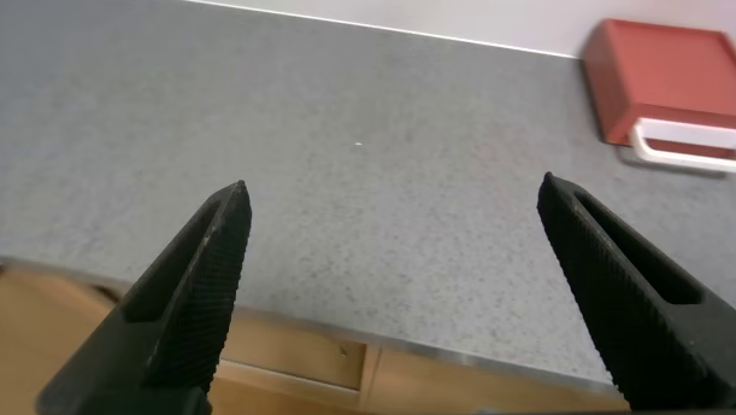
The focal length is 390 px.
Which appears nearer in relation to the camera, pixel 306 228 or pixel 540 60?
pixel 306 228

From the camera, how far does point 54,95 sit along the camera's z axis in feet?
1.930

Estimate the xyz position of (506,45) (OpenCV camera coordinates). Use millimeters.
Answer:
(253, -296, 707)

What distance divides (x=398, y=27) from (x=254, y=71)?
0.921ft

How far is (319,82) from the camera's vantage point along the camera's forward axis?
2.072 feet

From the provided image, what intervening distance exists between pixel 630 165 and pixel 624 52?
18.0 cm

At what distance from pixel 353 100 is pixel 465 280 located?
1.079ft

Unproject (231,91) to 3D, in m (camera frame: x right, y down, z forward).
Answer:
(-0.215, -0.183, 0.611)

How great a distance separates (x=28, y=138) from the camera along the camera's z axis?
536mm

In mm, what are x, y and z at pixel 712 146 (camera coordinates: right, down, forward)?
(480, -85, 539)

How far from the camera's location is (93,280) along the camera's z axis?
433 millimetres

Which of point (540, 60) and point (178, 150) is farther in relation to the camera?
point (540, 60)

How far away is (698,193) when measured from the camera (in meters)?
0.527

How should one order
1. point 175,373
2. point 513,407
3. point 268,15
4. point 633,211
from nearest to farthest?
point 175,373 → point 513,407 → point 633,211 → point 268,15

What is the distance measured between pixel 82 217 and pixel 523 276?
1.730 feet

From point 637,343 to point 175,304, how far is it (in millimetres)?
92

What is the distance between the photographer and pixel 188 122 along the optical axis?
0.566 metres

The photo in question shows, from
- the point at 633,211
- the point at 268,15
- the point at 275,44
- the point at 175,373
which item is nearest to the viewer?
the point at 175,373

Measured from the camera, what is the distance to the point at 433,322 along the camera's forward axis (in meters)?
0.410

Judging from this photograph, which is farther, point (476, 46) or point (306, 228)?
point (476, 46)

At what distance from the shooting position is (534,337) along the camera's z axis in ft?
1.331

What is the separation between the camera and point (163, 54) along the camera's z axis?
659 mm

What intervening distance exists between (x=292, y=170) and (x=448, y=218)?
0.214 metres
